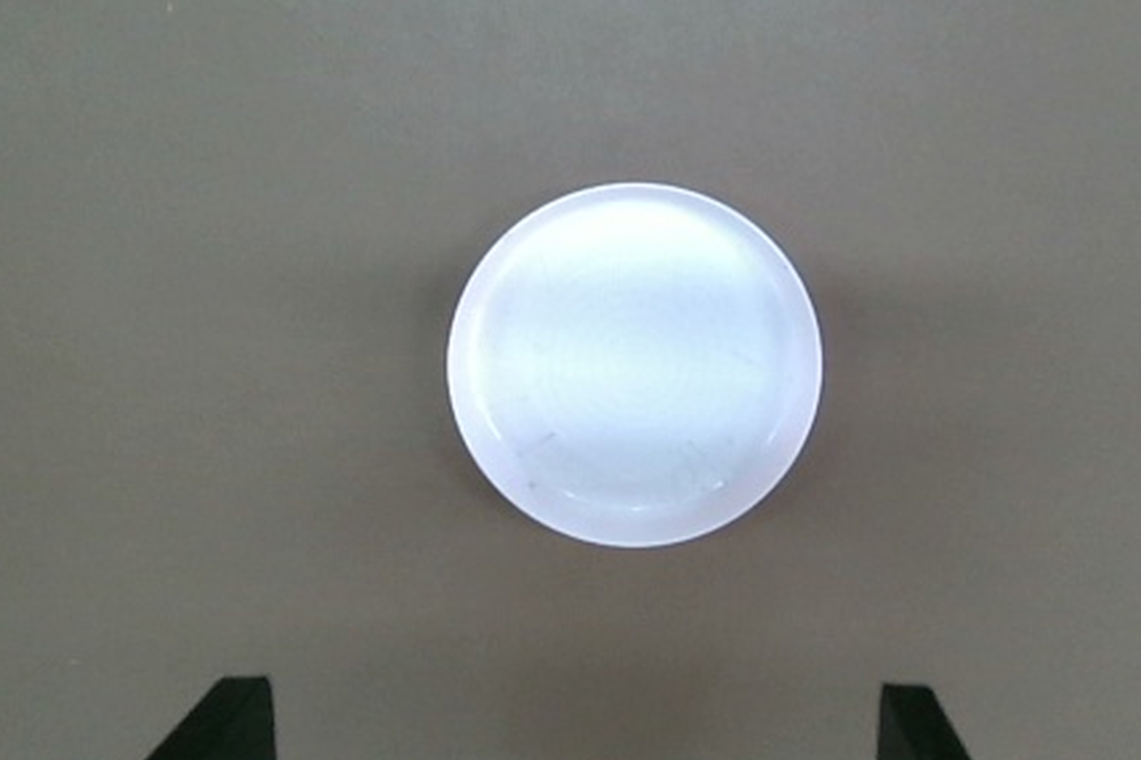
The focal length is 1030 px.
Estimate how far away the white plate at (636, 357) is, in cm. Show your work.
Physical size ≈ 18.5 cm
Edge pixels: (469, 283), (800, 448)
Size in pixels = √((800 − 469)² + (448 − 283)²) = 370 px
Depth = focal length × physical size ÷ size in pixels = 1030 × 18.5 ÷ 370 = 51.5 cm
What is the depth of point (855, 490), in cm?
54.4
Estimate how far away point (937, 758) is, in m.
0.124
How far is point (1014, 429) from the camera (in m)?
0.539
